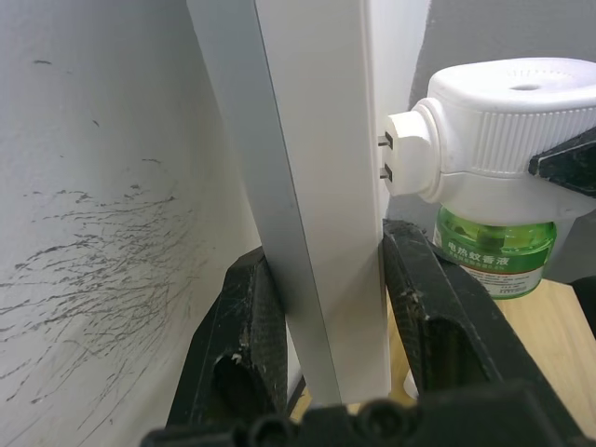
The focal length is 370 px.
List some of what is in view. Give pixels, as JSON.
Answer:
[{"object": "green bottle", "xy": [494, 250]}]

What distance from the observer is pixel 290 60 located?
63mm

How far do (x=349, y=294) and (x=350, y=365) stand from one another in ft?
0.089

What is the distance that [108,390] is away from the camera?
0.328 ft

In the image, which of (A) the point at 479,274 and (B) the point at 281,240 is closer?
(B) the point at 281,240

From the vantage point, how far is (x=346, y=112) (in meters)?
0.068

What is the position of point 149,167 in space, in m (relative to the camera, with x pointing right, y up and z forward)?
(-0.037, 0.014, 0.092)

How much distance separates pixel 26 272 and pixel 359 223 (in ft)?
0.222

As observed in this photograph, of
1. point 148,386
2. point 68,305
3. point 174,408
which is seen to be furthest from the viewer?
point 148,386

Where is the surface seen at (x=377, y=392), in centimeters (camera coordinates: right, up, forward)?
(2.4, -5.2, 11.1)

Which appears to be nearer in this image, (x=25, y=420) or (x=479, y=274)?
(x=25, y=420)

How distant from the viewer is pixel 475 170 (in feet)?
0.338

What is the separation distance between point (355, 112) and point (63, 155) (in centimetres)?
5.8

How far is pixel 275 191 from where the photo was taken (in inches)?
2.92

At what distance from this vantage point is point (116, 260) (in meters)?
0.091

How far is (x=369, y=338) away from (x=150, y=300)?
6.3 centimetres

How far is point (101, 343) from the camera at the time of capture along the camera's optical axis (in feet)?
0.307

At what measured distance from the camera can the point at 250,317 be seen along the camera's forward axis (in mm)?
69
